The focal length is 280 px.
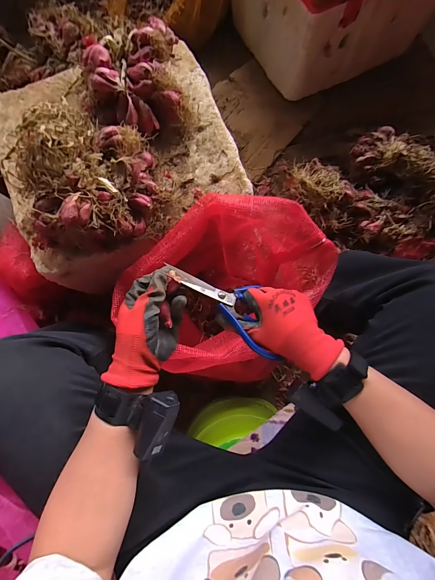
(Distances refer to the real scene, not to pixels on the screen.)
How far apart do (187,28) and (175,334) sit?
106.5cm

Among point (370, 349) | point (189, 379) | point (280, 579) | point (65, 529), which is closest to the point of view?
point (280, 579)

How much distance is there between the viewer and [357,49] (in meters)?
0.832

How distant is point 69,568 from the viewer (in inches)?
10.02

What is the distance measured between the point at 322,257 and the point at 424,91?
3.338ft

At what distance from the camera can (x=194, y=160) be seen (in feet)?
1.815

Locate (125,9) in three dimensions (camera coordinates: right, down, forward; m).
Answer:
(-0.317, -0.965, 0.956)

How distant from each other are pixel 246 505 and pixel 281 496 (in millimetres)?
40

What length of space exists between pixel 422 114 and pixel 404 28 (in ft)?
0.911

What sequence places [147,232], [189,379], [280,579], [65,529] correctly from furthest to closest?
[189,379], [147,232], [65,529], [280,579]

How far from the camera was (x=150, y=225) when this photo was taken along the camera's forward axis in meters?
0.514

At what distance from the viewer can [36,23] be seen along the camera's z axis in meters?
0.708

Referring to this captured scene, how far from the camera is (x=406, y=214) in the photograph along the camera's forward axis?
2.631 feet

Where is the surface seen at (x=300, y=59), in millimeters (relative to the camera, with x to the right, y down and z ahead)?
(231, -643, 772)

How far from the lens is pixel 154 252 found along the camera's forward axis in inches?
20.21

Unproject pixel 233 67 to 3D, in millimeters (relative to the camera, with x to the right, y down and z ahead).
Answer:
(55, -760, 946)

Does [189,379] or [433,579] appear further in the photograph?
[189,379]

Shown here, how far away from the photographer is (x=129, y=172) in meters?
0.454

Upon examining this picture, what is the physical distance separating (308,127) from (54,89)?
0.748 m

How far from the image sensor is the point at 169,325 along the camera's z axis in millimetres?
358

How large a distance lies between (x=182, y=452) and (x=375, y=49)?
48.51 inches

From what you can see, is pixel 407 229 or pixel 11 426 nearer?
pixel 11 426

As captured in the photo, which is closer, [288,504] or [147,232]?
[288,504]
